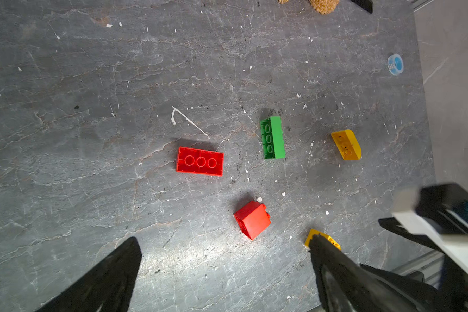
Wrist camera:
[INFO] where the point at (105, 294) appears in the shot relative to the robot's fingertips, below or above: Below
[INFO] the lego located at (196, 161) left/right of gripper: Left
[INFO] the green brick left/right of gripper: Right
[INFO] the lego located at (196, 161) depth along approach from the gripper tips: 14.3cm
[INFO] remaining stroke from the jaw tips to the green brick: 19.6cm
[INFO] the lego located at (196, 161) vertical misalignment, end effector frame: 3.2cm down
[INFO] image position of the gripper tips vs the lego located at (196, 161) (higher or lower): Lower
